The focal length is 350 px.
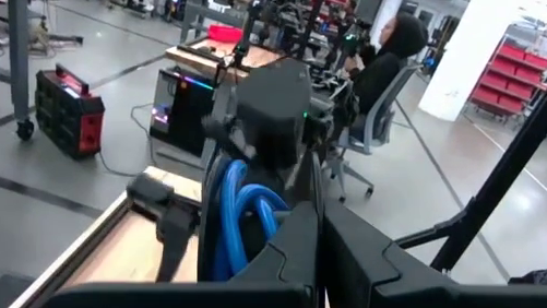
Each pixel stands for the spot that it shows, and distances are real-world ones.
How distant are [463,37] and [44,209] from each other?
5.169 meters

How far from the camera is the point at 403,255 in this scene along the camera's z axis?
67 mm

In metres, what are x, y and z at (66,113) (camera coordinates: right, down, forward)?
(-1.235, -0.245, 2.143)

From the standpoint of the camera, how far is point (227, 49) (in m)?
2.596

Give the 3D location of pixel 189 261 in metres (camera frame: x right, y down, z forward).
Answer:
(-0.176, 0.226, 0.751)

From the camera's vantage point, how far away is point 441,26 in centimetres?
512.3

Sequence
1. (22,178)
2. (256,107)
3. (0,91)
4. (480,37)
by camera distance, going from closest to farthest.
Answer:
(256,107) → (22,178) → (0,91) → (480,37)

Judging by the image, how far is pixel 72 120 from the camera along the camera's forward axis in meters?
2.125

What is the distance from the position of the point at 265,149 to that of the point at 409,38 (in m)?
2.291

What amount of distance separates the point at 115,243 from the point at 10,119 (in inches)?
86.72

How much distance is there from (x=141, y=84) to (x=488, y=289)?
12.567ft

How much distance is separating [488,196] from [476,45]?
490.7 centimetres

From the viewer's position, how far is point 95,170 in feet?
7.171

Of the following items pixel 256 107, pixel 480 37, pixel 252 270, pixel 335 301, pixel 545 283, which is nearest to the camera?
pixel 252 270

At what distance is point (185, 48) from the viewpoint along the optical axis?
233.6 cm

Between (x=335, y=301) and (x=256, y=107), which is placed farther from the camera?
(x=256, y=107)

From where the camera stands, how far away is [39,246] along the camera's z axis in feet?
5.258

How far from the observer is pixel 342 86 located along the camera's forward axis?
0.537 metres

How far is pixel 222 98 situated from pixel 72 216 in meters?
1.100

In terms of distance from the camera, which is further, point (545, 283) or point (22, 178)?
point (22, 178)

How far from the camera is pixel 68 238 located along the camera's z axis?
66.20 inches

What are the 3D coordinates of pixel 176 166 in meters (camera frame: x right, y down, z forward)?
(-0.676, 0.087, 2.499)

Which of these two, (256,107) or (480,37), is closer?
(256,107)
